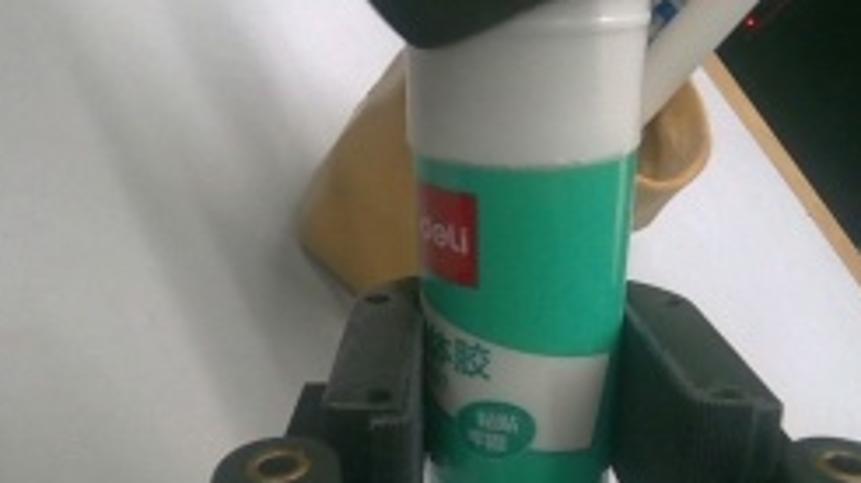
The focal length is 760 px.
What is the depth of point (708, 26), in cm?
17.6
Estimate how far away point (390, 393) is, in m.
0.07
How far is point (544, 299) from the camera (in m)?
0.08
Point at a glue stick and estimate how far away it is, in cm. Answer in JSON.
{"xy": [523, 106], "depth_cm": 7.3}
